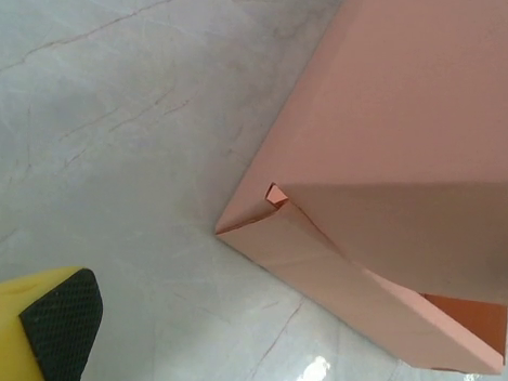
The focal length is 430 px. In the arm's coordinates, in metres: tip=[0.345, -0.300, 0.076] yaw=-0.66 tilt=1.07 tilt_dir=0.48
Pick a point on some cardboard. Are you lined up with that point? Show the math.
Cardboard: at (461, 138)
Going straight down, the gripper lands at: (200, 305)
Error right in the image ≈ 0.018 m
Error up in the image ≈ 0.031 m
Image right, in the arm's axes = (cos(yaw), sin(yaw)) = (cos(-0.66), sin(-0.66)) = (0.790, -0.613)
Image up, in the arm's axes = (-sin(yaw), cos(yaw)) = (0.613, 0.790)
Move = error right * image right + error up * image up = 0.018 * (0.790, -0.613) + 0.031 * (0.613, 0.790) = (0.033, 0.013) m
Target = tip + move = (0.345, -0.300) + (0.033, 0.013) = (0.378, -0.287) m
Distance to move = sqrt(0.033^2 + 0.013^2) = 0.035 m
Lined up (within 0.02 m)? 0.035 >= 0.02, so no
